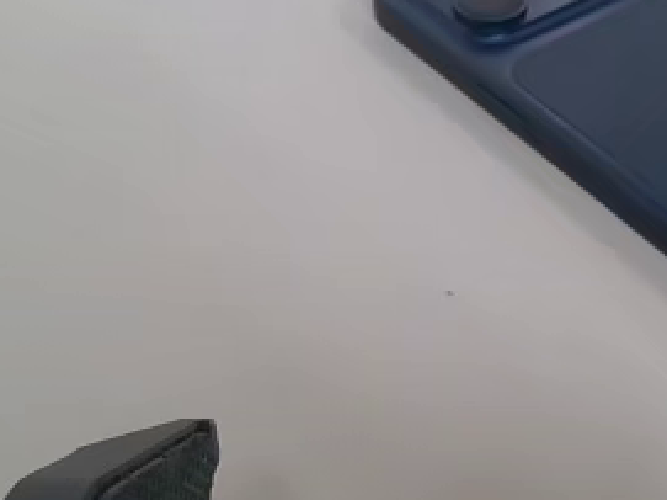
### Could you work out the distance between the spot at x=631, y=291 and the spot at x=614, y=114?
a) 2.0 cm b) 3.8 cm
b

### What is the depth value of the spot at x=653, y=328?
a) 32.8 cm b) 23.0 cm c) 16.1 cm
c

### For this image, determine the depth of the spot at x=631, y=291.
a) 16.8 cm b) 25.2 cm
a

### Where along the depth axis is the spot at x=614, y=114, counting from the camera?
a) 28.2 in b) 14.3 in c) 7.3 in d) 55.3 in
c

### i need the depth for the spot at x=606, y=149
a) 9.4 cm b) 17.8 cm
b

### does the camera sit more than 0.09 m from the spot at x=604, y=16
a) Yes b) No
a

